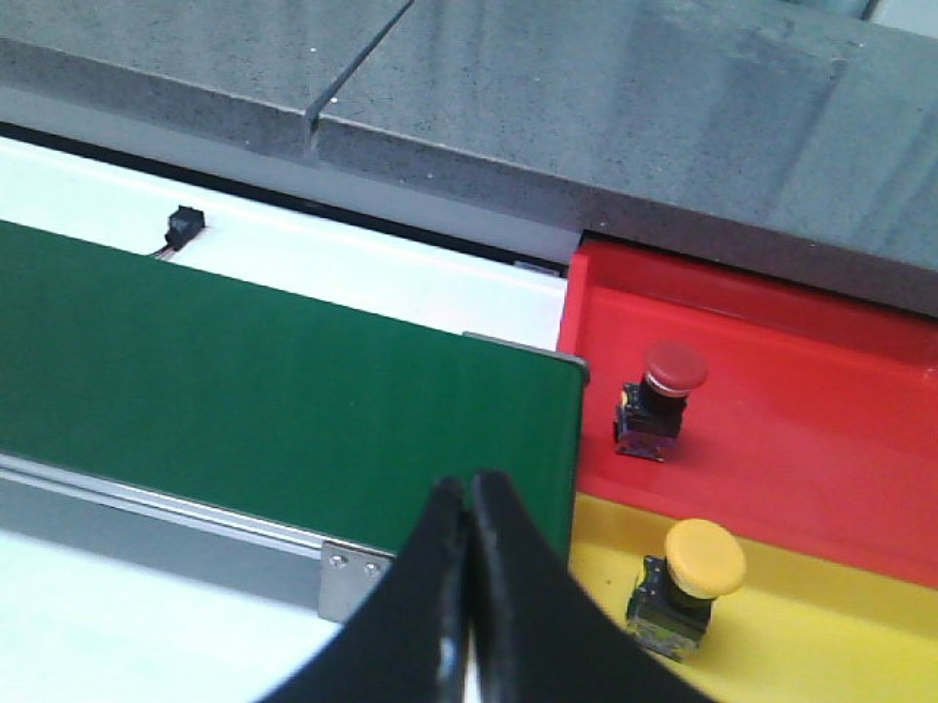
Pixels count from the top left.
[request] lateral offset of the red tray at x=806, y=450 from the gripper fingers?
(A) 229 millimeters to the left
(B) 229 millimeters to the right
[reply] B
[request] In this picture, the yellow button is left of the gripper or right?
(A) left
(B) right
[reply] B
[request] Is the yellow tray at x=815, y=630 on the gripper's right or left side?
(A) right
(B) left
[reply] A
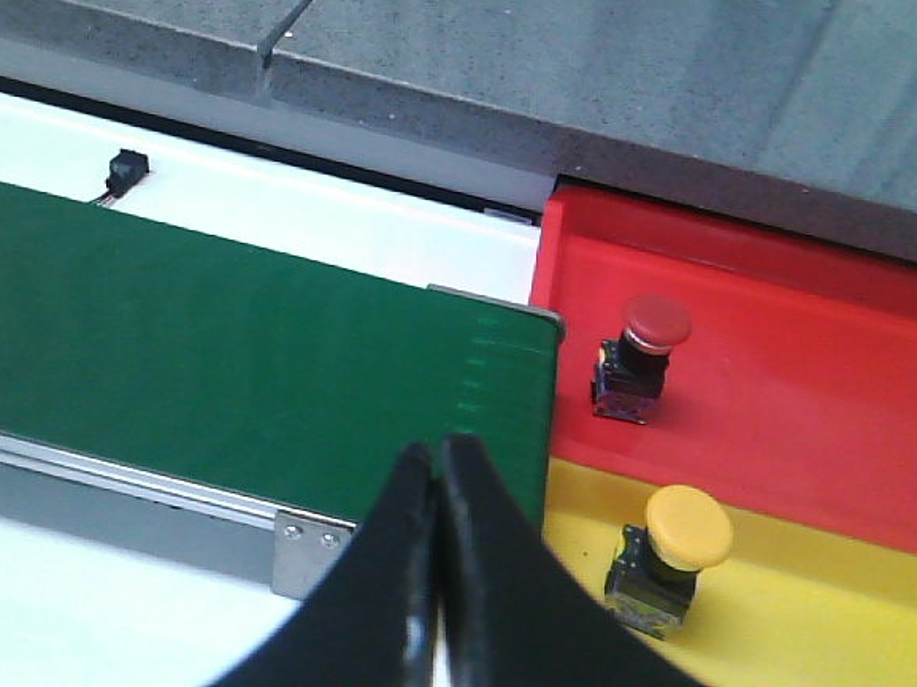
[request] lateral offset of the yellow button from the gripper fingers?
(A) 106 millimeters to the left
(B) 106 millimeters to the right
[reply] B
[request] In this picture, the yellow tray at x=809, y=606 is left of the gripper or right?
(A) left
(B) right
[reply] B
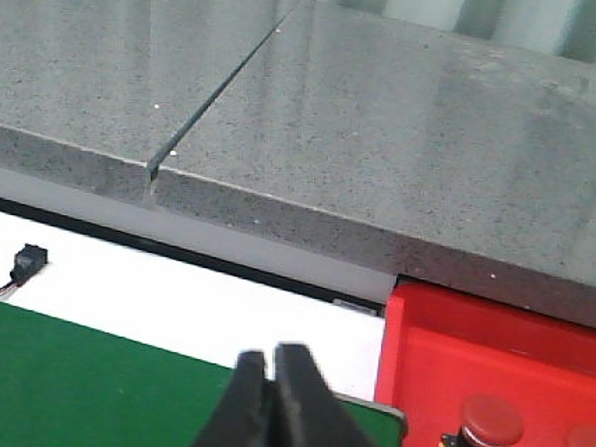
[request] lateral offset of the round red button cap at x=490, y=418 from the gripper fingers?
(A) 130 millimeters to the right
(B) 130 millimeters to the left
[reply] A
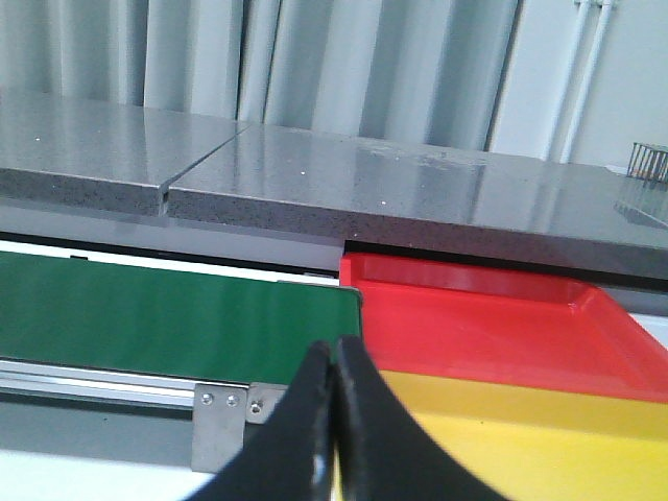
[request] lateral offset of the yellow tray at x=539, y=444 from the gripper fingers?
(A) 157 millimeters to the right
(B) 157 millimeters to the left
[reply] A
